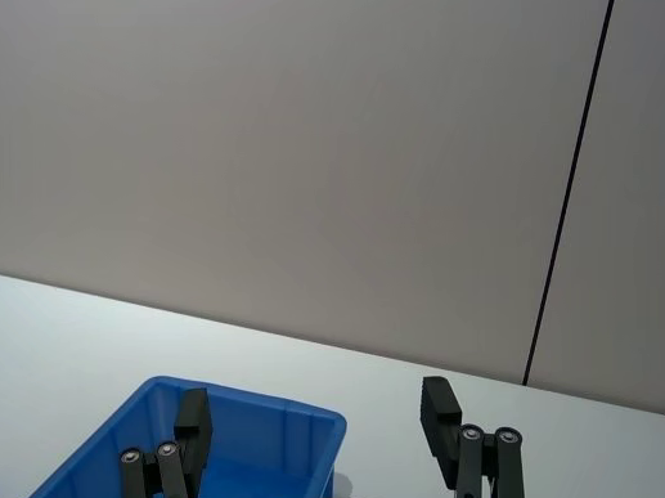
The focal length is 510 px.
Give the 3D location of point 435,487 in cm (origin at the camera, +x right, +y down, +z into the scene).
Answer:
(8.6, 20.1, 42.3)

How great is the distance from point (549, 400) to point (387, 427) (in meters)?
0.184

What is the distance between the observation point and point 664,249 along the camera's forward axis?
48.5cm

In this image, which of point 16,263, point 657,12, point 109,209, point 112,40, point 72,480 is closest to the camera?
point 72,480

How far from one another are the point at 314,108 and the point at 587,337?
371mm

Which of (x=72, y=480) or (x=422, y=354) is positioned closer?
(x=72, y=480)

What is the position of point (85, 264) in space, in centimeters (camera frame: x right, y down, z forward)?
(-35.9, 2.2, 71.3)

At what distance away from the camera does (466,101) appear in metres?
0.498

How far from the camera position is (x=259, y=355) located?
59.2 cm

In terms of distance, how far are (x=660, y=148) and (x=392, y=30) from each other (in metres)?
0.262

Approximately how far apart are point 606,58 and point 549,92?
4.9cm

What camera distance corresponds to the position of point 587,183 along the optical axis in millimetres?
489

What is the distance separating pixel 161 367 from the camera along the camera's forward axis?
0.561 m

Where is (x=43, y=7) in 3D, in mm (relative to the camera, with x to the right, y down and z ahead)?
(-352, -294, 601)

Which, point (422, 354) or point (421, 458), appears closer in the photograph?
point (421, 458)

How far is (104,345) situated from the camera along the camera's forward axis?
596mm

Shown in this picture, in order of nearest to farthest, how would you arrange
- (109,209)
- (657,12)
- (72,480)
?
(72,480)
(657,12)
(109,209)

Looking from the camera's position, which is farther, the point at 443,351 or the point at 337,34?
the point at 443,351

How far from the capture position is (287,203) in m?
0.588

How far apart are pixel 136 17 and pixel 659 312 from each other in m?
0.632

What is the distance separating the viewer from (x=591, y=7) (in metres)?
0.446

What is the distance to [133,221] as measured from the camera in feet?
2.171

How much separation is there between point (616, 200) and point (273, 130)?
34.9 centimetres
